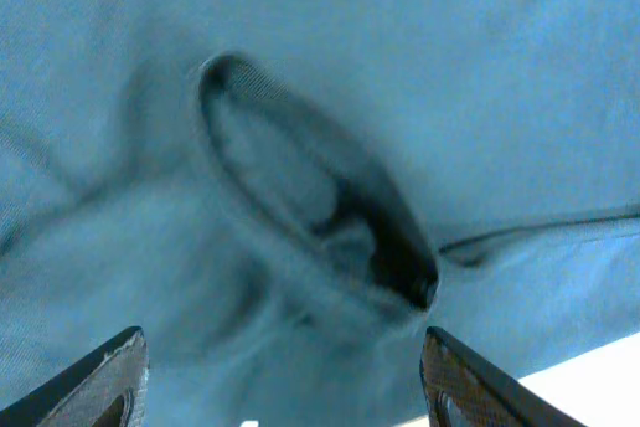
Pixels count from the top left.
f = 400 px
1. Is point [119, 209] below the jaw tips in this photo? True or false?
False.
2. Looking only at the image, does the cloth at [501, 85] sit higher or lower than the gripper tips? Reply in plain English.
The cloth at [501, 85] is higher in the image.
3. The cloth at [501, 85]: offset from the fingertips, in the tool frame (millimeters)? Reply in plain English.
In the end effector's own frame, reaching the cloth at [501, 85] takes a move of 127 millimeters right, 31 millimeters up and 176 millimeters forward.
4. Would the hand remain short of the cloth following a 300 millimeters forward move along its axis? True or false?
false
